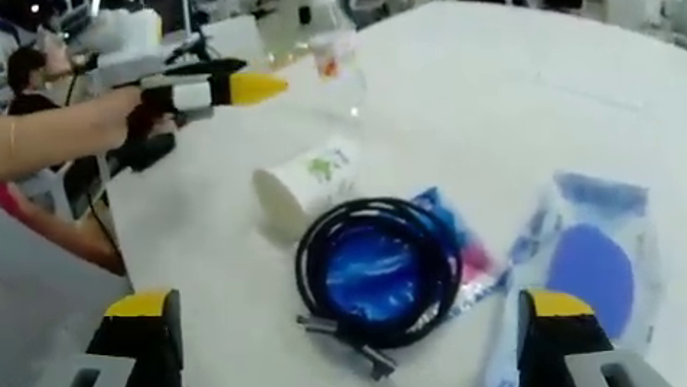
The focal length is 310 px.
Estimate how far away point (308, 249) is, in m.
0.20
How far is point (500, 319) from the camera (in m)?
0.16
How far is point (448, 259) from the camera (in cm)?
19.0
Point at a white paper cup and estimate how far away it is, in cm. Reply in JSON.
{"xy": [296, 191], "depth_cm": 24.1}
